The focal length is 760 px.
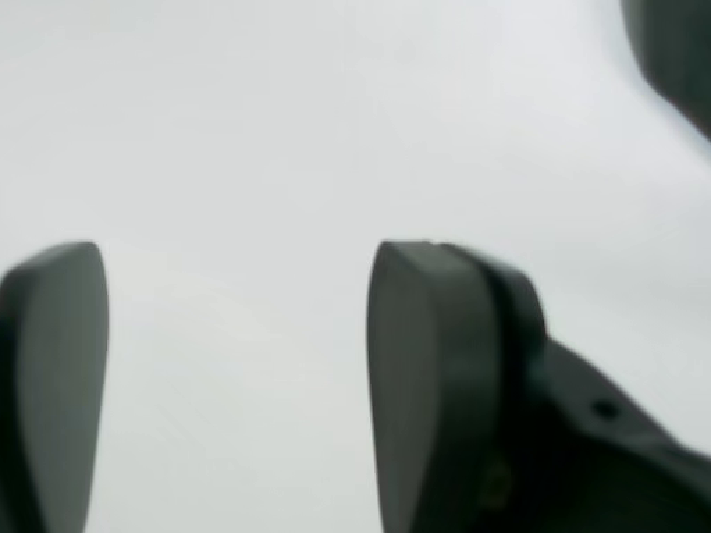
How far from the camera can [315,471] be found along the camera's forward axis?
20.5 centimetres

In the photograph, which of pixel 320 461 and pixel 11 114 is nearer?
pixel 320 461

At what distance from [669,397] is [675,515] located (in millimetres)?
151

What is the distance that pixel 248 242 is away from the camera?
0.246 metres

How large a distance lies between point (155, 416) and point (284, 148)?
0.103 meters

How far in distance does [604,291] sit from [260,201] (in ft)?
0.359

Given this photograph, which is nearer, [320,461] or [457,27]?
[320,461]

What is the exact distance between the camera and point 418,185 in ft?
0.821

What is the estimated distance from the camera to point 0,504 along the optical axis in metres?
0.084

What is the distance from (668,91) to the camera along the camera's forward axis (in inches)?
10.26

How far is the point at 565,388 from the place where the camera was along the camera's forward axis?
0.085 metres

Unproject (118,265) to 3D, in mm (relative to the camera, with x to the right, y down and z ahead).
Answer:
(-79, 0, 246)

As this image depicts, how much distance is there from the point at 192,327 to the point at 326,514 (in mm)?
72

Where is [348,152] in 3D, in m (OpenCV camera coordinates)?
(-0.004, -0.038, 0.261)

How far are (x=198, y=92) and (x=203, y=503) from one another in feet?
0.501

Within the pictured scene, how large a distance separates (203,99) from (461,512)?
0.222m

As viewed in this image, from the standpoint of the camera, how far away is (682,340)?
216 millimetres

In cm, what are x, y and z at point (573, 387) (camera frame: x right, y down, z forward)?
(2.3, 1.4, 8.6)

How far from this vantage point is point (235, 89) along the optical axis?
0.921 feet

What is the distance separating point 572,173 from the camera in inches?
9.72
